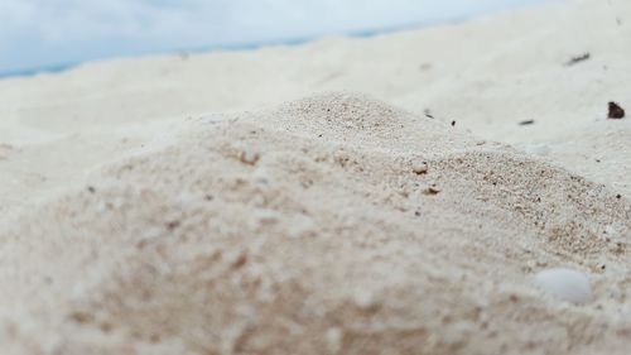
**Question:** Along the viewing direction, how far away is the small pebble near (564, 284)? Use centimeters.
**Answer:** 26.0cm.

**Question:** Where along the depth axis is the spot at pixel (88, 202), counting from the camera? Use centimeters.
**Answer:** 25.4cm.

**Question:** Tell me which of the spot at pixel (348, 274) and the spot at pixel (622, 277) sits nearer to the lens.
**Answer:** The spot at pixel (348, 274).

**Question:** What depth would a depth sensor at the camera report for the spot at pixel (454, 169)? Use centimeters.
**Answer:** 31.5cm.

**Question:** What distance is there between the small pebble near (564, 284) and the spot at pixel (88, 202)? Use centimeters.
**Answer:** 14.8cm.

